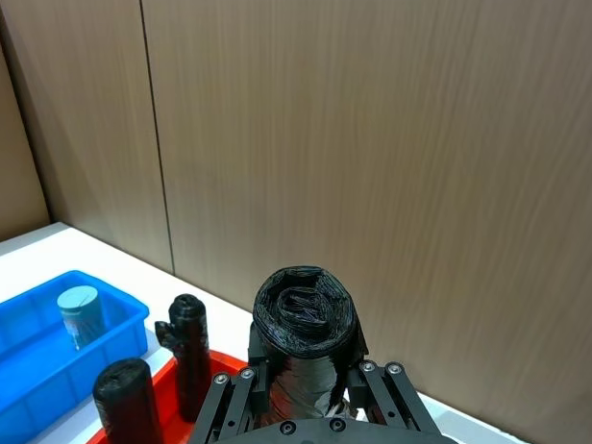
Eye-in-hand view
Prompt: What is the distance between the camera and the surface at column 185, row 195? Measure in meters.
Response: 0.606 meters

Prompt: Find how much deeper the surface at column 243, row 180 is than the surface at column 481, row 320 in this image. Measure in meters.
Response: 0.106 meters

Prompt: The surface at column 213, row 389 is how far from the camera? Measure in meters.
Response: 0.136 meters

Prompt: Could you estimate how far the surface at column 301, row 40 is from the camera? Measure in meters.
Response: 0.411 meters

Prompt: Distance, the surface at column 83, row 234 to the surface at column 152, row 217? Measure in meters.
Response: 0.256 meters

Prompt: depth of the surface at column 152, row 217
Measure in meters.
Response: 0.675 meters

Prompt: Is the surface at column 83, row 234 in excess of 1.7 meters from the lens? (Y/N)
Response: N

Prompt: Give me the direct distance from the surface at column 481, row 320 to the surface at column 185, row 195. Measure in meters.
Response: 0.453 meters

